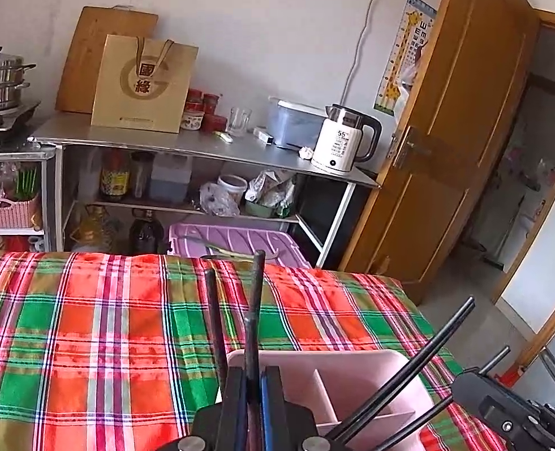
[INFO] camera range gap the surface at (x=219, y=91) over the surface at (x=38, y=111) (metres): 0.29
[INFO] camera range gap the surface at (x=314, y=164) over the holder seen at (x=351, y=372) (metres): 1.00
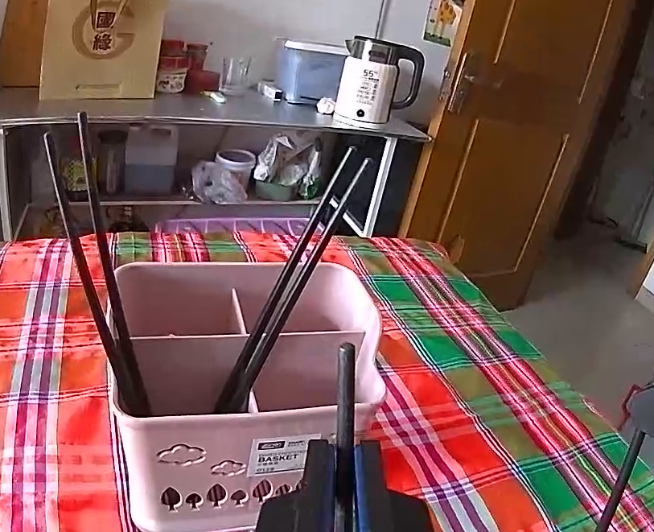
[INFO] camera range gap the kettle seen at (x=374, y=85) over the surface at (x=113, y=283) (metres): 0.98
